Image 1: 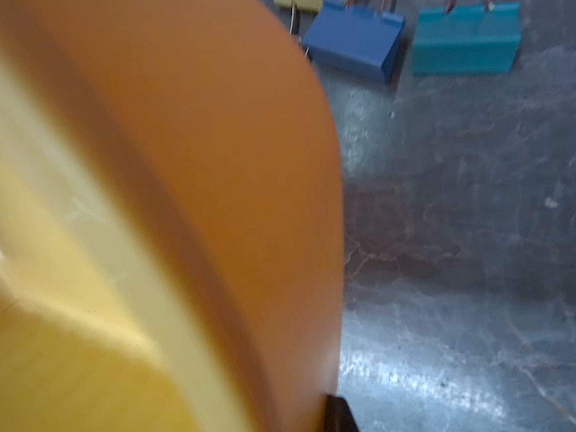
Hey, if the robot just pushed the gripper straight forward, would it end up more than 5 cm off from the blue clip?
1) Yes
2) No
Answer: 1)
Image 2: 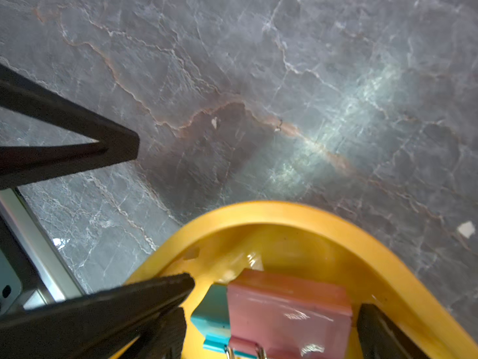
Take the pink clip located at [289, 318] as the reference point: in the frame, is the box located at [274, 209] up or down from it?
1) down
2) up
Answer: 2)
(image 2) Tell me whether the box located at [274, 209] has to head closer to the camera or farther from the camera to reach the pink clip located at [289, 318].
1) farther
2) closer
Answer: 1)
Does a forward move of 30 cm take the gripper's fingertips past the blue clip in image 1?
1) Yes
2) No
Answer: 1)
